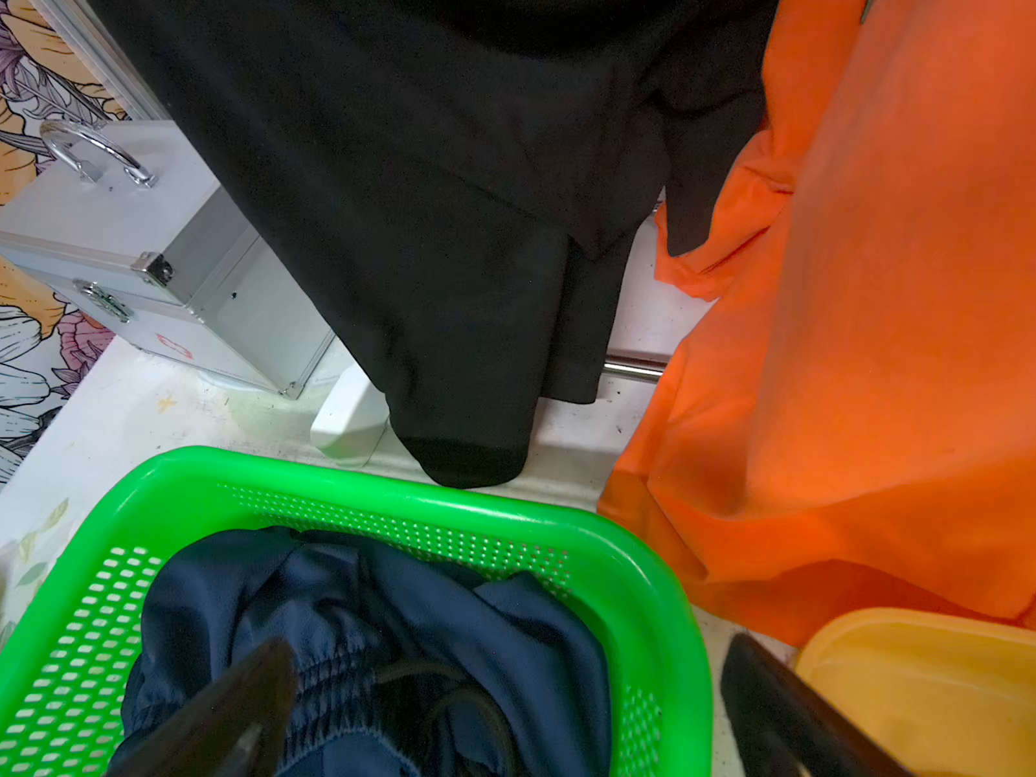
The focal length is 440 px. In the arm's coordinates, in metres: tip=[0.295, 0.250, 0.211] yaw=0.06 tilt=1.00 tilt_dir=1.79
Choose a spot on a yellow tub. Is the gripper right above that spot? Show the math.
Yellow tub: at (981, 700)
Spot straight below the gripper: (581, 666)
Offset right in the picture ≈ 0.195 m
Offset up in the picture ≈ -0.011 m
Picture right, in the arm's axes = (cos(yaw), sin(yaw)) = (cos(0.06), sin(0.06)) = (0.998, 0.060)
Picture up, in the arm's axes = (-sin(yaw), cos(yaw)) = (-0.060, 0.998)
Move = offset right · picture right + offset up · picture up = 0.195 · (0.998, 0.060) + (-0.011) · (-0.060, 0.998) = (0.195, 0.001) m
Target = tip + move = (0.295, 0.250) + (0.195, 0.001) = (0.490, 0.251) m
Distance to move = √(0.195² + 0.001²) = 0.195 m
Lined up (within 0.02 m)? 0.195 ≥ 0.02, so no
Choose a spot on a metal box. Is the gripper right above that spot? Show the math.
Metal box: at (157, 257)
Spot straight below the gripper: (581, 666)
Offset right in the picture ≈ -0.255 m
Offset up in the picture ≈ 0.220 m
Picture right, in the arm's axes = (cos(yaw), sin(yaw)) = (cos(0.06), sin(0.06)) = (0.998, 0.060)
Picture up, in the arm's axes = (-sin(yaw), cos(yaw)) = (-0.060, 0.998)
Move = offset right · picture right + offset up · picture up = -0.255 · (0.998, 0.060) + 0.220 · (-0.060, 0.998) = (-0.268, 0.204) m
Target = tip + move = (0.295, 0.250) + (-0.268, 0.204) = (0.027, 0.454) m
Distance to move = √((-0.268)² + 0.204²) = 0.337 m
Lined up (within 0.02 m)? 0.337 ≥ 0.02, so no
